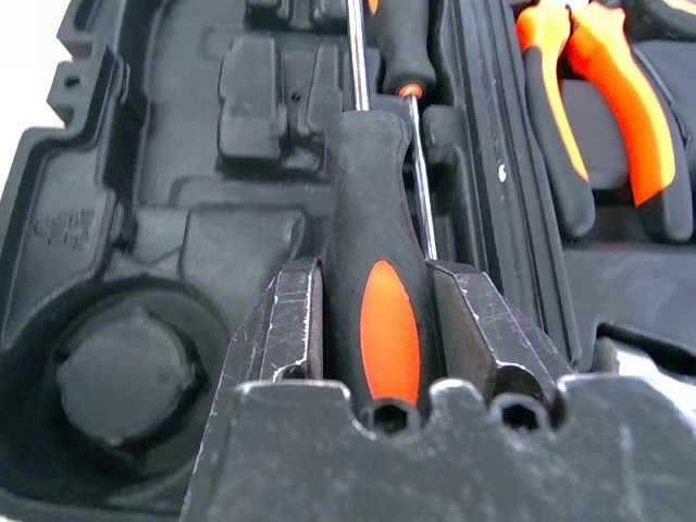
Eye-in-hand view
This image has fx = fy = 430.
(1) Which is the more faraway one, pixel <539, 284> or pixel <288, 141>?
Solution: pixel <288, 141>
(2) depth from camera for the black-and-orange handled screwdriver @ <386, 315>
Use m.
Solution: 0.082 meters
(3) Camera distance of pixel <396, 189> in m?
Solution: 0.101 meters
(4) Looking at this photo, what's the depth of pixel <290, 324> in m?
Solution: 0.069 meters
